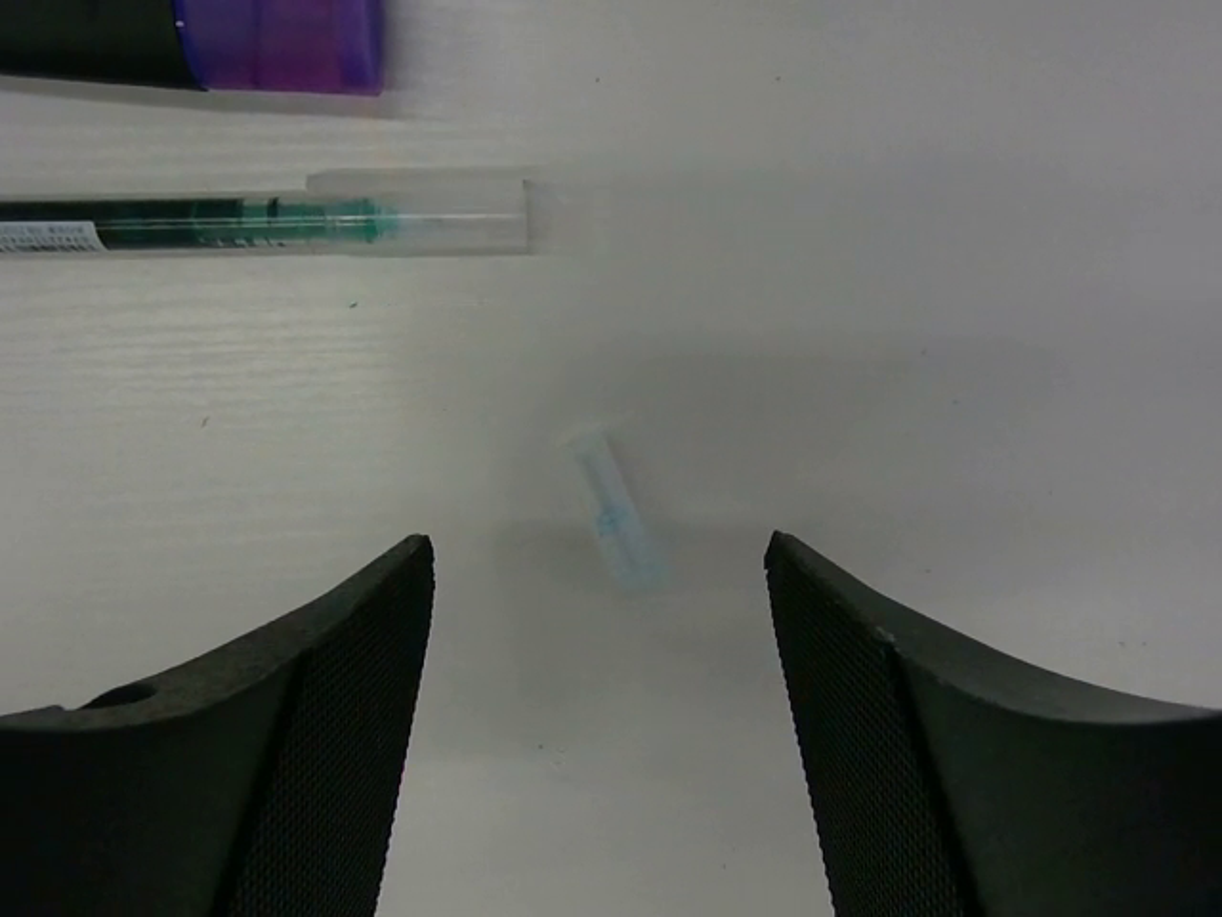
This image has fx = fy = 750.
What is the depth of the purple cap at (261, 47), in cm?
12.5
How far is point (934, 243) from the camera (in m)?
0.169
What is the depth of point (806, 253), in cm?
16.7
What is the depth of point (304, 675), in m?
0.090
